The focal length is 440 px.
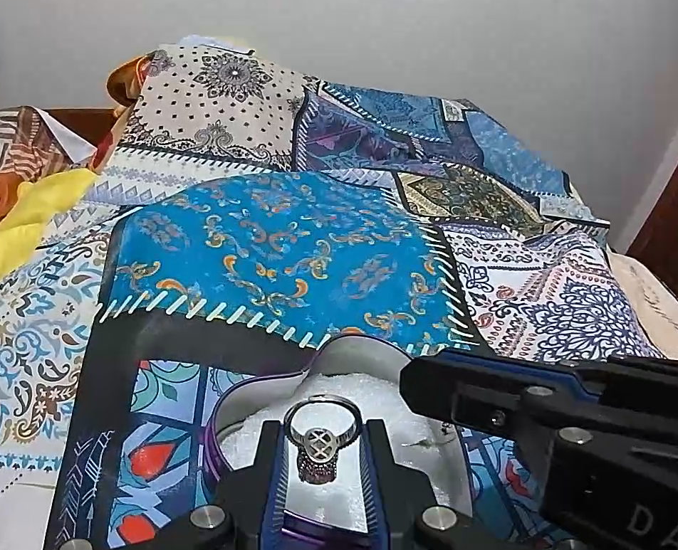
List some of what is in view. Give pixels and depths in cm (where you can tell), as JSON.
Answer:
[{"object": "silver ring", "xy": [322, 435]}, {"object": "patchwork bedspread", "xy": [282, 250], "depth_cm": 27.7}]

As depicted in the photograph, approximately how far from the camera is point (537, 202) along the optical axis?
0.65 m

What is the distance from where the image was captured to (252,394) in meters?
0.16

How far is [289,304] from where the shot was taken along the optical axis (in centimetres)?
24.5

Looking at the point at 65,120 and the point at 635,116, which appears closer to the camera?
the point at 65,120

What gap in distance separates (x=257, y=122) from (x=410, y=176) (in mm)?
203

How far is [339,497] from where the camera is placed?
13.5 centimetres

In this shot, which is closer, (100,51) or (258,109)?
(258,109)

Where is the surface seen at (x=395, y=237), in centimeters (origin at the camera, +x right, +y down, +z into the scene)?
(4.2, -2.9, 32.6)

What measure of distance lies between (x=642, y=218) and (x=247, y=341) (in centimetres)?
242.4

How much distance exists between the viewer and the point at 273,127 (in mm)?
544

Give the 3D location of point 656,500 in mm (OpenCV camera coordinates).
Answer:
(51, 33, 48)

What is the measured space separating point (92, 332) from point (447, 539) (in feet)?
0.63

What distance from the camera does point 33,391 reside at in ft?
0.56

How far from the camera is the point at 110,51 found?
115.9cm

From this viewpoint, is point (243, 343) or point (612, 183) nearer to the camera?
point (243, 343)

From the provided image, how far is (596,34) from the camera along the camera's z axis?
1344mm

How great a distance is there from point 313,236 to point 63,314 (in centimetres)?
16.4
